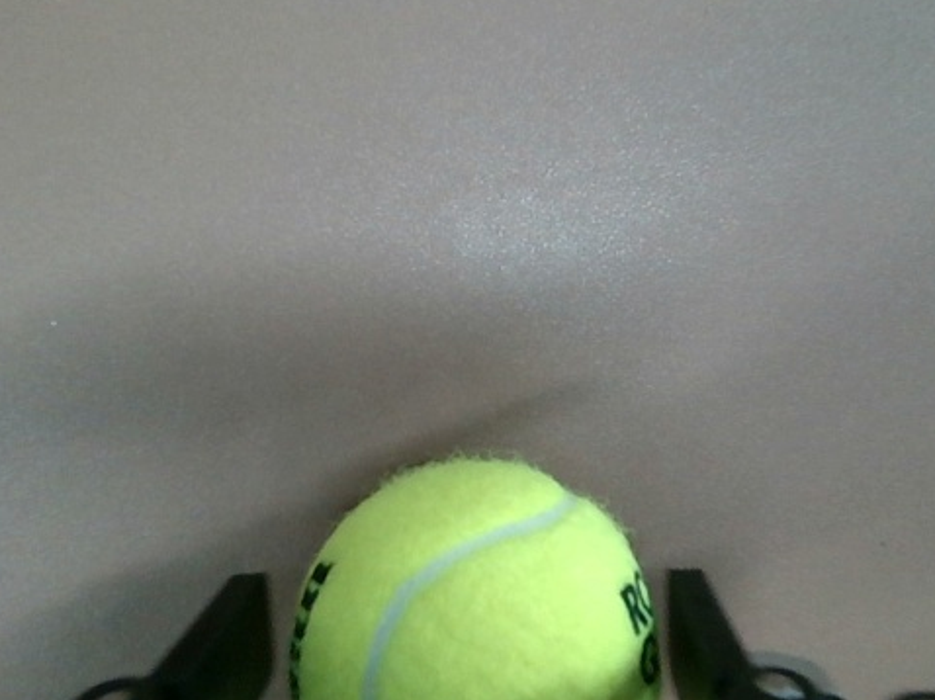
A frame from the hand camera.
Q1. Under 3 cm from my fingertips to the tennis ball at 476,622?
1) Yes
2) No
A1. 2

